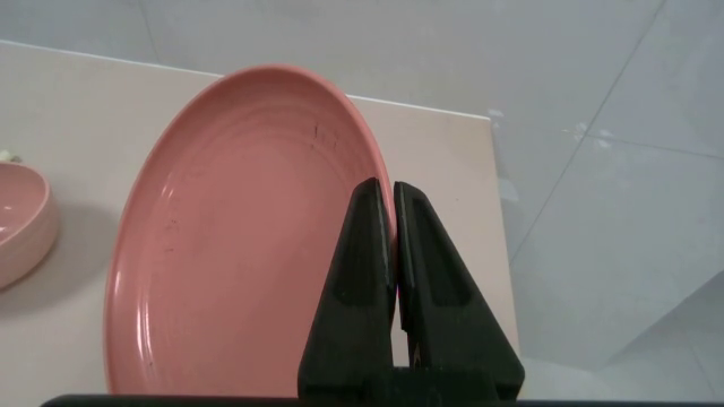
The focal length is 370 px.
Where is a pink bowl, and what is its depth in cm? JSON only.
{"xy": [18, 241], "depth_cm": 32.4}
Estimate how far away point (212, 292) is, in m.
0.185
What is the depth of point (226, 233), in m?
0.189
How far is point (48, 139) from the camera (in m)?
0.555
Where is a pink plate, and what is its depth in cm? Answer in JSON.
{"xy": [265, 153], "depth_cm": 18.4}
